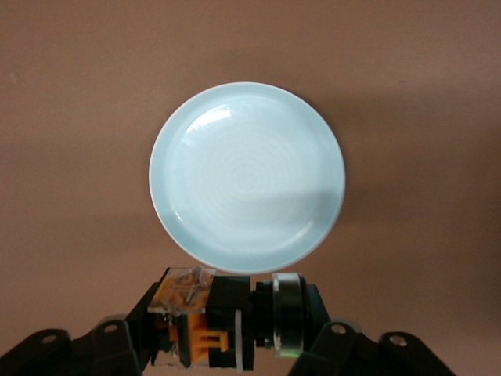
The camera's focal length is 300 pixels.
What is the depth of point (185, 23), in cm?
27.1
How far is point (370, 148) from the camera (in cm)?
29.1
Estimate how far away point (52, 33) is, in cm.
27.9
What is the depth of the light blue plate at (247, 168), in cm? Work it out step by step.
Real size ≈ 18.5 cm
Edges: (149, 177), (344, 177)
Size in the image = 344 - 149 = 195 px
Distance = focal length · real size / size in the image = 300 · 18.5 / 195 = 28.5 cm
